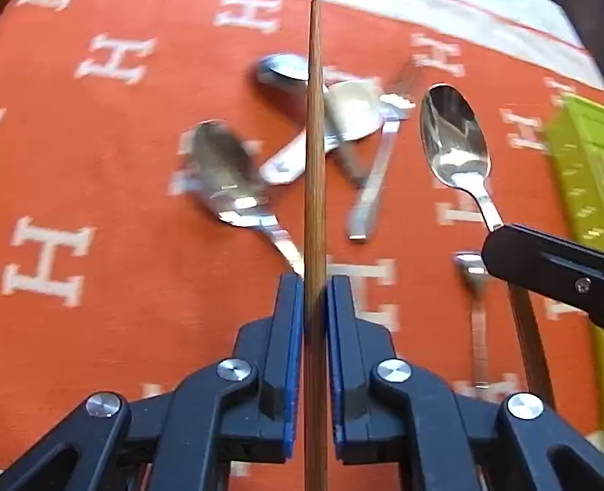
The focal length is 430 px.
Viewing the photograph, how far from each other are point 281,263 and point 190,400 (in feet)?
0.538

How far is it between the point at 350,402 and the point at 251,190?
0.556ft

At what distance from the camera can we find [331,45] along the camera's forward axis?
1.021 feet

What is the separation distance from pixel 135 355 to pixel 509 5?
0.557 m

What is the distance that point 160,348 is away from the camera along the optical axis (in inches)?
8.04

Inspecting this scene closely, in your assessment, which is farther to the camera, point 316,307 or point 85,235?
point 85,235

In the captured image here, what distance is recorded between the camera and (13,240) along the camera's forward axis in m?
0.199

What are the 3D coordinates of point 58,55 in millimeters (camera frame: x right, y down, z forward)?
(-174, -125, 244)

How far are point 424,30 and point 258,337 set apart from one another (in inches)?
14.21

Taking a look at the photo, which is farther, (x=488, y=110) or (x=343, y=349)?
(x=488, y=110)

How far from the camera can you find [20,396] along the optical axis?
0.173 metres

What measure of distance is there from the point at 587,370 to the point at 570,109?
0.715ft

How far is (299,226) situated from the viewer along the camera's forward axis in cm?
24.9

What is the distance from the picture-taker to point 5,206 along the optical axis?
20.3 centimetres

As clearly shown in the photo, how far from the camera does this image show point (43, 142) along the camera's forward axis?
0.727ft

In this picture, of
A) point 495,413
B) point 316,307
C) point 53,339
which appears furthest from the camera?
point 53,339

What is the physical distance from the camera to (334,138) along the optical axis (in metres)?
0.264

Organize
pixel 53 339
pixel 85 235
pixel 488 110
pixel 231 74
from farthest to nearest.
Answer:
pixel 488 110, pixel 231 74, pixel 85 235, pixel 53 339

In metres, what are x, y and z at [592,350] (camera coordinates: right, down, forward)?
(0.221, 0.093, 0.271)

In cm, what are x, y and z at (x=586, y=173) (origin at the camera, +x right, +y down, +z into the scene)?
(23.1, -4.9, 28.8)

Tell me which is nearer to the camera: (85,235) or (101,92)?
(85,235)

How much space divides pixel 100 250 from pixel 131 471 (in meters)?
0.168

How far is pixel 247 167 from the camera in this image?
0.229m
